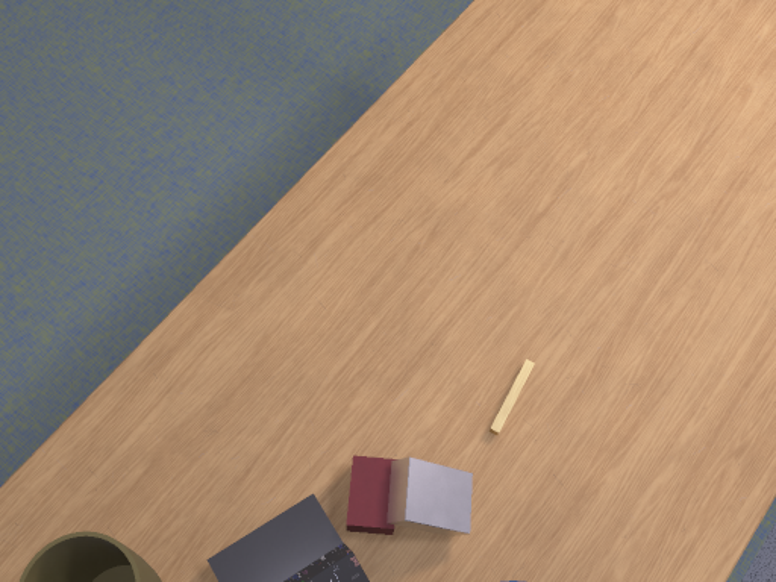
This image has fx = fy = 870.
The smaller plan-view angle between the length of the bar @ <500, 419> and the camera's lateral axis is 61 degrees.
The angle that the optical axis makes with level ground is 66 degrees.
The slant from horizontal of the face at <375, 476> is 0 degrees.
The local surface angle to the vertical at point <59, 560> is 1 degree.
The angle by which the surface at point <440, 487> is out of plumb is 56 degrees.
